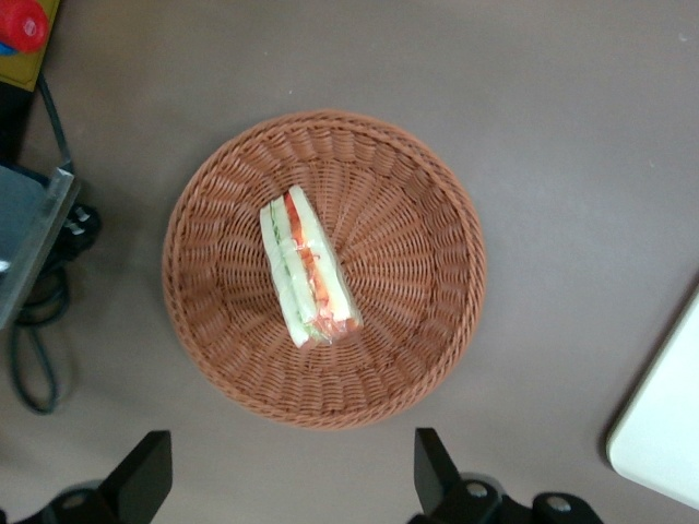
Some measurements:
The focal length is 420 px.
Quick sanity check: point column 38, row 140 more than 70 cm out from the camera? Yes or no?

No

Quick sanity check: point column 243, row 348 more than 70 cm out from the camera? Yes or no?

No

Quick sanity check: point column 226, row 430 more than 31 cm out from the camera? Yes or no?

Yes

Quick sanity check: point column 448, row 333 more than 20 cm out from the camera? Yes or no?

Yes

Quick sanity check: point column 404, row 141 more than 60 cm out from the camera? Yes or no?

No

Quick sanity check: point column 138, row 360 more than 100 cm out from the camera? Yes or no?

No

